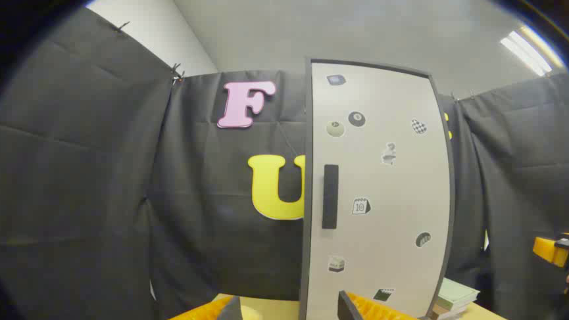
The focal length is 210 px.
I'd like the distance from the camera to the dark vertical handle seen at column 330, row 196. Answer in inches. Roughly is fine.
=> approximately 16 in
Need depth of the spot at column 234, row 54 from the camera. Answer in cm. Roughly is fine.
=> approximately 269 cm
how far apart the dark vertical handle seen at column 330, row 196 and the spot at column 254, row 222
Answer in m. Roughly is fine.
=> approximately 0.53 m
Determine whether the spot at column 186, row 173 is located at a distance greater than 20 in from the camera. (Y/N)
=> Y
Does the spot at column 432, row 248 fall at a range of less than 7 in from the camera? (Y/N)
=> N
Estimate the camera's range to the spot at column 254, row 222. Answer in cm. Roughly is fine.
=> approximately 85 cm
